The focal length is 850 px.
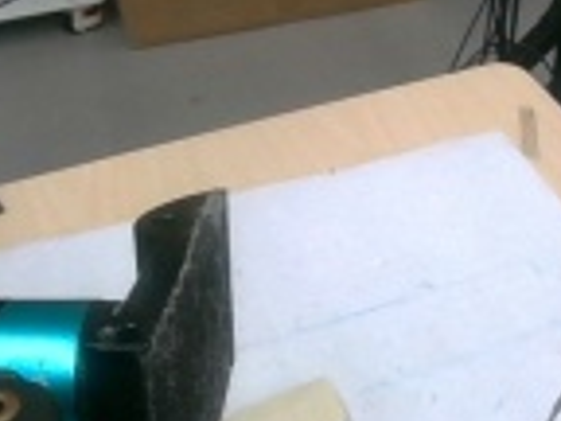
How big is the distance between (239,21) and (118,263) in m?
1.53

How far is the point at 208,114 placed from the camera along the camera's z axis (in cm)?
176.4

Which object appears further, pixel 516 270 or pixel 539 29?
pixel 539 29

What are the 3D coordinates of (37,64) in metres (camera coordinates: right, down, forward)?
(-0.549, -0.331, 1.951)

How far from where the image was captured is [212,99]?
5.915ft

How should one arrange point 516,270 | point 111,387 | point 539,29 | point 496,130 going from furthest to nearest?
1. point 539,29
2. point 496,130
3. point 516,270
4. point 111,387

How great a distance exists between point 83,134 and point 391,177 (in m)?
1.25

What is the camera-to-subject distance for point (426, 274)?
0.52m

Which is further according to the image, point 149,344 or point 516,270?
point 516,270

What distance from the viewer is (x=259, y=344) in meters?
0.49

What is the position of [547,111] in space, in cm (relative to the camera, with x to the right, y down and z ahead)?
(21.4, -7.9, 66.7)

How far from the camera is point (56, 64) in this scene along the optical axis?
1945mm

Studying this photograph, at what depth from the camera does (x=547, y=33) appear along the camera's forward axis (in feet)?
4.85

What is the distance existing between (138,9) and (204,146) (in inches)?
53.13

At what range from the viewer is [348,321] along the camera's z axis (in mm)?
497

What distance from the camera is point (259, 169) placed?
635mm

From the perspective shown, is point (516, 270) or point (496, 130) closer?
point (516, 270)

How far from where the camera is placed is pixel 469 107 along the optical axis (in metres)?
0.68

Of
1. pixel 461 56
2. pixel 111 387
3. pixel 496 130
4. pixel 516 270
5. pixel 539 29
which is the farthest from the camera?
pixel 461 56

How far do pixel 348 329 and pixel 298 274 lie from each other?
0.180 feet

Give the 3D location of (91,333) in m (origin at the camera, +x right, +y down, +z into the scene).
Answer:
(-0.017, 0.011, 0.077)

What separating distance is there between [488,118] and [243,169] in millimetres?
198

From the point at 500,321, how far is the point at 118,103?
1.44 meters
